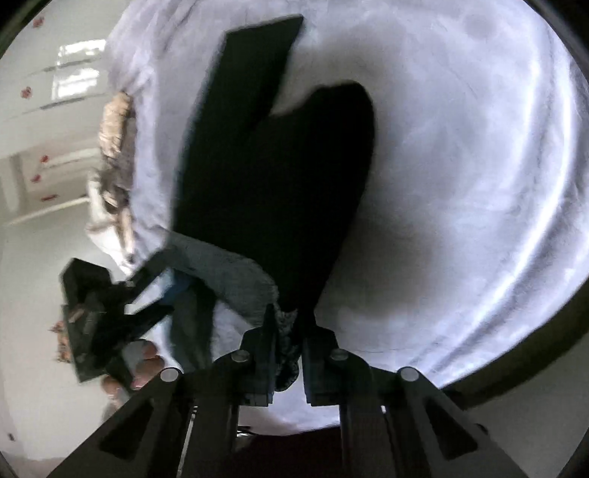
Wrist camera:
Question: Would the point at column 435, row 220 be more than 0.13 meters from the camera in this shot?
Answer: No

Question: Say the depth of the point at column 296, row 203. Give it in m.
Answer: 0.145 meters

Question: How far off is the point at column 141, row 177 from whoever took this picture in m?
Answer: 0.504 meters

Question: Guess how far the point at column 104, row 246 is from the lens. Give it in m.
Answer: 0.783 meters

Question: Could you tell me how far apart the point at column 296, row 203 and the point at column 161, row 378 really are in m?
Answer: 0.120 meters

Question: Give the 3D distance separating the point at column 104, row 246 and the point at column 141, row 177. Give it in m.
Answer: 0.560 meters

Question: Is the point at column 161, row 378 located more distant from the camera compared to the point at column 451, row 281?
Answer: No

